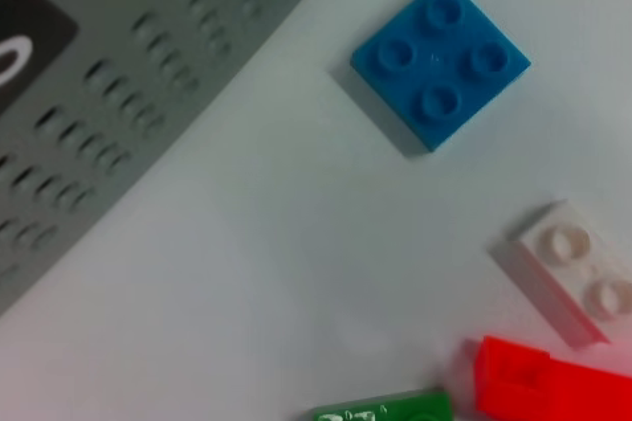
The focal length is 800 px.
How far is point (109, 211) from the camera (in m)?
0.196
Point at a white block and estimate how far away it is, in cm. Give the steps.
Location: (562, 246)
Endpoints: (559, 294), (609, 251)
Size in pixels = √((609 - 559)² + (294 - 251)²) = 66 px
Actual size ≈ 1.5 cm
Distance = focal length · actual size / size in pixels = 800 · 1.5 / 66 = 18.2 cm
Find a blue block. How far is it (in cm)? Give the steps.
Location: (439, 61)
Endpoints: (391, 105), (487, 17)
Size in pixels = √((487 - 391)² + (105 - 17)²) = 130 px
Actual size ≈ 3.2 cm
Distance = focal length · actual size / size in pixels = 800 · 3.2 / 130 = 19.7 cm
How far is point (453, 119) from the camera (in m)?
0.192
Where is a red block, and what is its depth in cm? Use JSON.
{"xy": [524, 387], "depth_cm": 18.0}
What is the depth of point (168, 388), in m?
0.192
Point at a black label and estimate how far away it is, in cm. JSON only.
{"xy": [15, 39], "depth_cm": 9.7}
